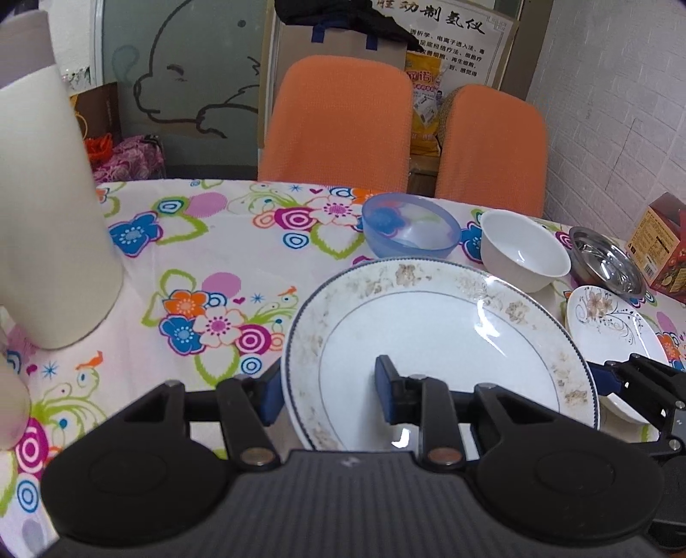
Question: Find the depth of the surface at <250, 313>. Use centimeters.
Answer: Around 25.1 centimeters.

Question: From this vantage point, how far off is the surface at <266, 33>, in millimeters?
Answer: It's about 881 millimeters away.

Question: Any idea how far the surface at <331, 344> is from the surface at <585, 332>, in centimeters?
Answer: Around 29.7 centimeters, point to point.

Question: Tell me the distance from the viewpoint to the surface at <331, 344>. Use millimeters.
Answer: Around 165 millimeters.

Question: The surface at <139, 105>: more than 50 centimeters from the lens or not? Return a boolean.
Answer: True

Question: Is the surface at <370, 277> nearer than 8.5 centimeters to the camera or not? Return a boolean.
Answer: False

